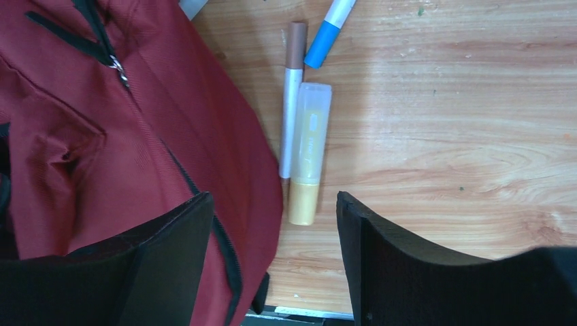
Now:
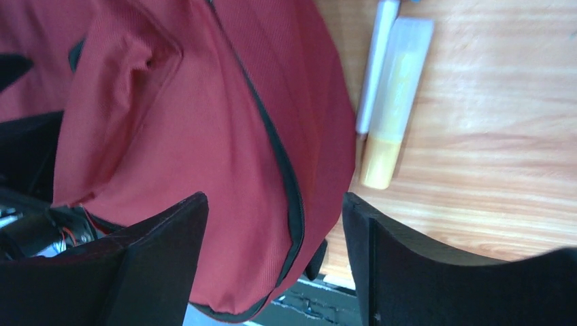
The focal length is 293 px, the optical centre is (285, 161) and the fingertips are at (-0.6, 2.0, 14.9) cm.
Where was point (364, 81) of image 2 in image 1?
[281, 134]
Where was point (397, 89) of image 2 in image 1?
[309, 142]
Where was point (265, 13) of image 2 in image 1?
[182, 98]
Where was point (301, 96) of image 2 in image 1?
[222, 165]
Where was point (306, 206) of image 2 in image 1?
[240, 252]
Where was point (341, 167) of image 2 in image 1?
[269, 212]
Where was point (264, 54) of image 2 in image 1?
[184, 136]
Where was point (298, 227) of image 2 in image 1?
[234, 270]
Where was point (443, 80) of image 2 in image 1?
[347, 129]
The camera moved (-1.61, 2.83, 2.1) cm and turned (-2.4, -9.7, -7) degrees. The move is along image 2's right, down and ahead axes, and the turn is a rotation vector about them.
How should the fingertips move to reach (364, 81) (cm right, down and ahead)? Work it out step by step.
In image 1: (281, 134)
Lens distortion: small
Without the rotation = (281, 134) rotated by (2.4, 9.7, 7) degrees = (335, 124)
Disparity in y = 124 - 81 = 43 px
Pixels from centre = 124 - 161 = -37 px
Depth = (focal length · move down - pixels from centre · move ahead) / disparity = (293 · 2.83 - (-37) · 2.1) / 43 = (829.19 - (-77.7)) / 43 = 906.89 / 43 = 21.1 cm
Right of the camera = (x - centre x) · depth / focal length = (364 - 285) · 21.1 / 293 = 5.7 cm
Down from the camera = (y - centre y) · depth / focal length = (81 - 161) · 21.1 / 293 = -5.8 cm
From the fingertips = (right, down, depth) - fingertips = (5.7, -5.8, 21.1) - (-0.6, 2.0, 14.9) = (6.3, -7.8, 6.2) cm
Would the fingertips close on that exact spot? no
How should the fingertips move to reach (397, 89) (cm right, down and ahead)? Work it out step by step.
In image 1: (309, 142)
Lens distortion: small
Without the rotation = (309, 142) rotated by (2.4, 9.7, 7) degrees = (363, 135)
Disparity in y = 135 - 89 = 46 px
Pixels from centre = 135 - 161 = -26 px
Depth = (focal length · move down - pixels from centre · move ahead) / disparity = (293 · 2.83 - (-26) · 2.1) / 46 = (829.19 - (-54.6)) / 46 = 883.79 / 46 = 19.2 cm
Right of the camera = (x - centre x) · depth / focal length = (397 - 285) · 19.2 / 293 = 7.3 cm
Down from the camera = (y - centre y) · depth / focal length = (89 - 161) · 19.2 / 293 = -4.7 cm
From the fingertips = (right, down, depth) - fingertips = (7.3, -4.7, 19.2) - (-0.6, 2.0, 14.9) = (7.9, -6.7, 4.3) cm
Would the fingertips close on that exact spot? no
